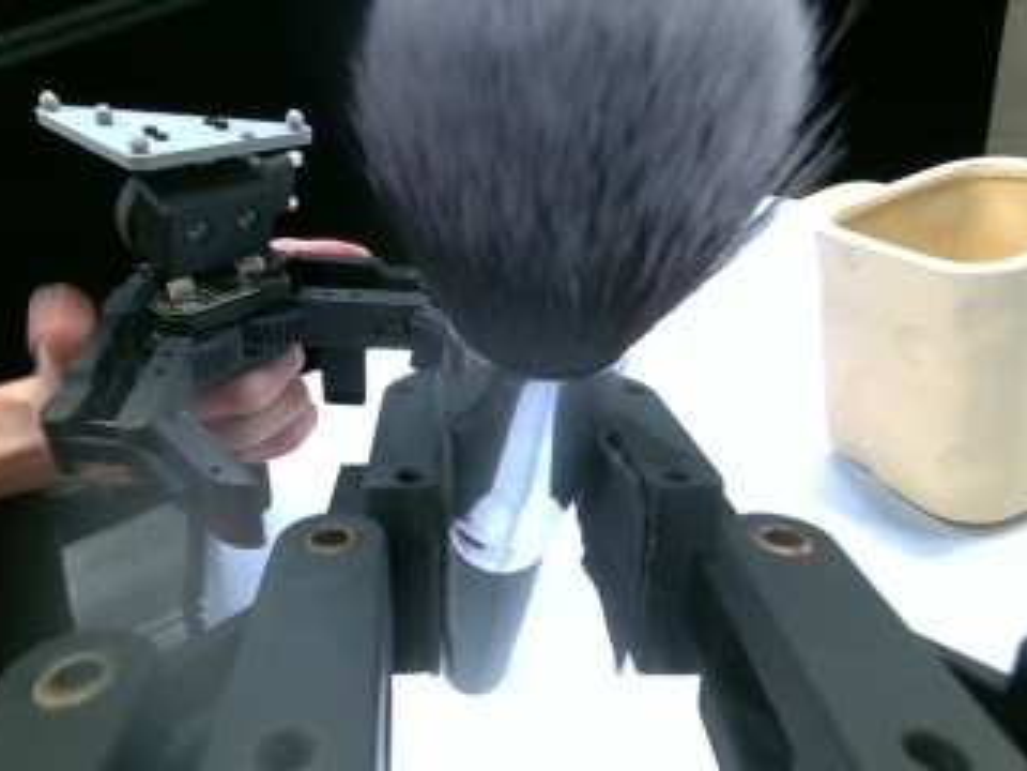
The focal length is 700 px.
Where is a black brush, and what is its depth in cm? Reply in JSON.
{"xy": [579, 123], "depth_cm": 5.8}
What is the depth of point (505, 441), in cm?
8.2
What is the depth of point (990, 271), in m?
0.203
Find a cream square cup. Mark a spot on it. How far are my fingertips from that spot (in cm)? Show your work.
Where the fingertips would meet: at (506, 425), depth ≈ 11.2 cm
Cream square cup: at (932, 390), depth ≈ 23.3 cm
Ahead = object depth - fingertip depth = 23.3 - 11.2 = 12.1 cm
Right of the fingertips ≈ 15.3 cm
Down from the fingertips ≈ -0.5 cm
Total distance = sqrt(ahead^2 + right^2 + down^2) = sqrt(12.1^2 + 15.3^2 + (-0.5)^2) = 19.5 cm
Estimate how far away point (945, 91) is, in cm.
111.3
